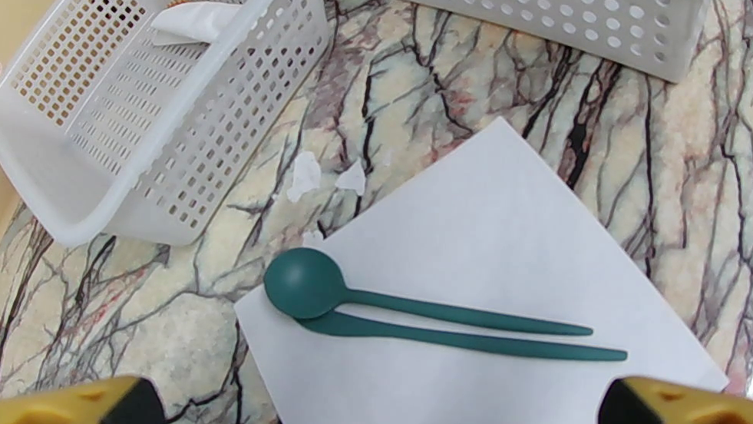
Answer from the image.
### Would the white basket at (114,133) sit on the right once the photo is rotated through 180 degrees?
Yes.

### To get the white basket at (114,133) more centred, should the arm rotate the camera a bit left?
Yes.

